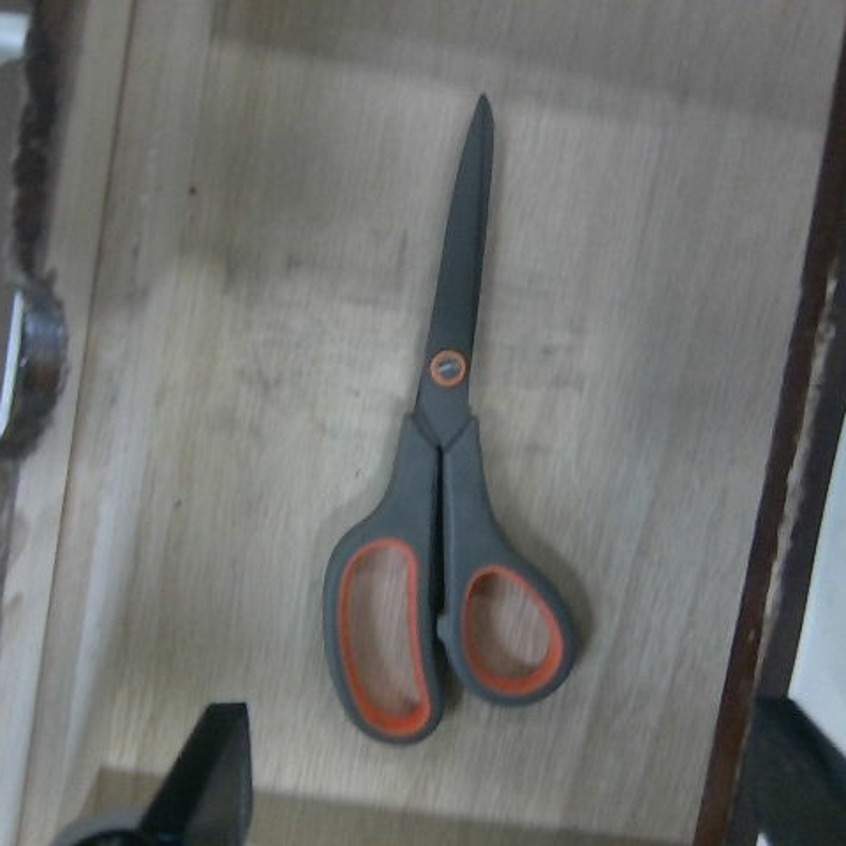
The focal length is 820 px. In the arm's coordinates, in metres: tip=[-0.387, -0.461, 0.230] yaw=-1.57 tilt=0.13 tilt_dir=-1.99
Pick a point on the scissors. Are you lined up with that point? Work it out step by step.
Scissors: at (432, 527)
Where the gripper would land: (433, 559)
Error right in the image ≈ 0.000 m
Error up in the image ≈ 0.010 m
Image right, in the arm's axes = (cos(yaw), sin(yaw)) = (cos(-1.57), sin(-1.57)) = (0.001, -1.000)
Image up, in the arm's axes = (-sin(yaw), cos(yaw)) = (1.000, 0.001)
Move = error right * image right + error up * image up = 0.000 * (0.001, -1.000) + 0.010 * (1.000, 0.001) = (0.010, 0.000) m
Goal = tip + move = (-0.387, -0.461) + (0.010, 0.000) = (-0.377, -0.461) m
Length of the move = sqrt(0.010^2 + 0.000^2) = 0.010 m
Lined up (within 0.02 m)? 0.010 < 0.02, so yes
